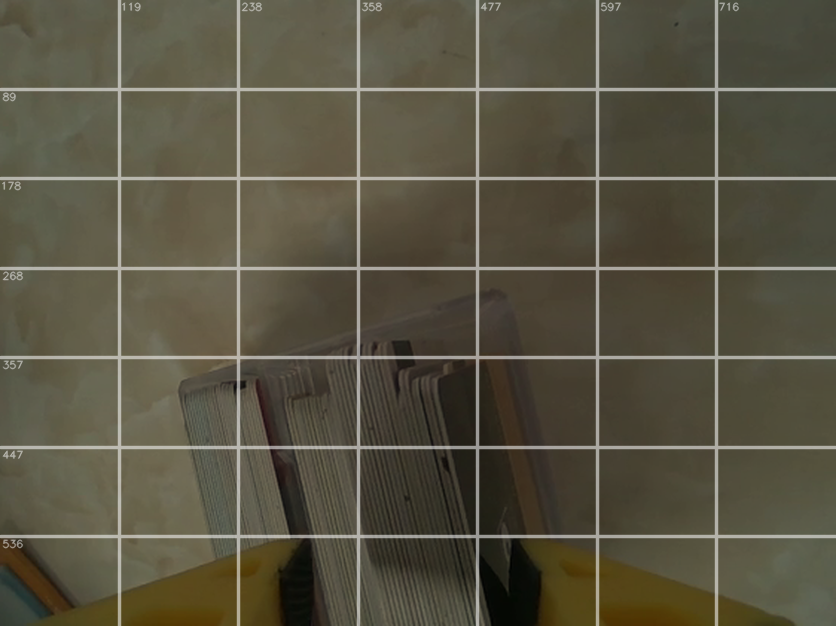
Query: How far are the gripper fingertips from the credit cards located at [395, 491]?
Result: 1.2 centimeters
